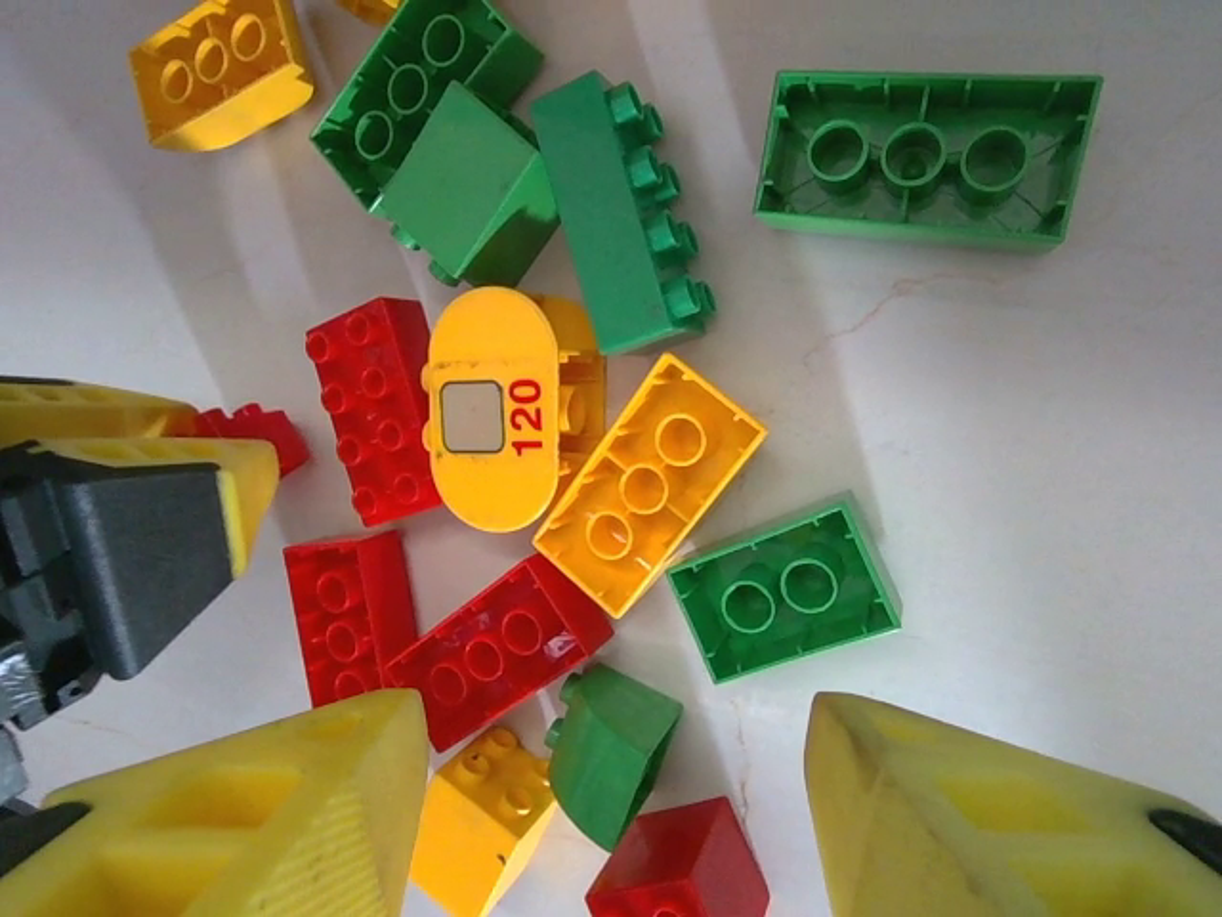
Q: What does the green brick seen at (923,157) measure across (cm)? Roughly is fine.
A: 3 centimeters
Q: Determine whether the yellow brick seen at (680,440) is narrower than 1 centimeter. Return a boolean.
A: false
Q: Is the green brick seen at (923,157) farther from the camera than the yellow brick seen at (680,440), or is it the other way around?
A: the yellow brick
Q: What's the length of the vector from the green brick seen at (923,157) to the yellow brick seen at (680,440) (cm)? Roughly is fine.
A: 8 centimeters
